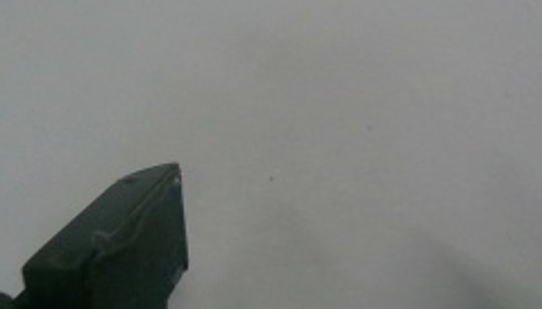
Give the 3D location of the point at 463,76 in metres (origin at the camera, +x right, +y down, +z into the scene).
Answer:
(0.061, -0.025, 0.150)

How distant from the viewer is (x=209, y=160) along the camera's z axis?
0.135m

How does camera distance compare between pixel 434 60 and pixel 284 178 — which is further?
pixel 434 60

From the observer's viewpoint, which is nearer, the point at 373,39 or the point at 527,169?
the point at 527,169

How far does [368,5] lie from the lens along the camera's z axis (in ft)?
0.542

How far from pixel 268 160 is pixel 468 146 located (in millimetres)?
57

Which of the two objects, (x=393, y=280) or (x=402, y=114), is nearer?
(x=393, y=280)

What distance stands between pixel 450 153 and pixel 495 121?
20 millimetres

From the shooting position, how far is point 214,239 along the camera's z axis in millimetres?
123

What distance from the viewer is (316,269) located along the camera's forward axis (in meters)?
0.119

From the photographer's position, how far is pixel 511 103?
145mm

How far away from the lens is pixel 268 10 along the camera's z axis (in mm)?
163

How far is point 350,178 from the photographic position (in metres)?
0.132

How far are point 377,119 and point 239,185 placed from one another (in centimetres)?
4.4

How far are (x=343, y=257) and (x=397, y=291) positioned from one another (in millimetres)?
15

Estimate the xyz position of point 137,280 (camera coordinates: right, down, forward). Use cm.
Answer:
(-2.0, 1.9, 7.7)

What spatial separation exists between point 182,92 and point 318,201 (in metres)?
0.051

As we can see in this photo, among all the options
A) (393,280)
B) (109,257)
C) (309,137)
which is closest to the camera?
(109,257)

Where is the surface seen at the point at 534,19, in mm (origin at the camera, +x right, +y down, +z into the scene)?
(93, -48, 164)

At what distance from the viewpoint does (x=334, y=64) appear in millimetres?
152

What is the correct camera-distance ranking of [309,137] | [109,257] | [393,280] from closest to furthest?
[109,257]
[393,280]
[309,137]

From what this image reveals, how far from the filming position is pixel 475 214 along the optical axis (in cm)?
12.6
